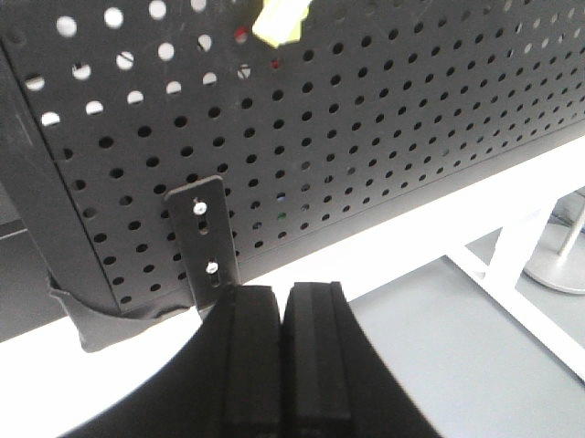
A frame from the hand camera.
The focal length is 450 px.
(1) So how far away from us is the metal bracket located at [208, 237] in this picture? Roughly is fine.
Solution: roughly 10 inches
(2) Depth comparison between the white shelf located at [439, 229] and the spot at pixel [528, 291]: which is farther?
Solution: the spot at pixel [528, 291]
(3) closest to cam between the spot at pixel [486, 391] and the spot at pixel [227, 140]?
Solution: the spot at pixel [227, 140]
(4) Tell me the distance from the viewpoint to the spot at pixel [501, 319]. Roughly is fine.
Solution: roughly 49 inches
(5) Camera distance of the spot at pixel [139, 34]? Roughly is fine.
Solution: roughly 7 inches
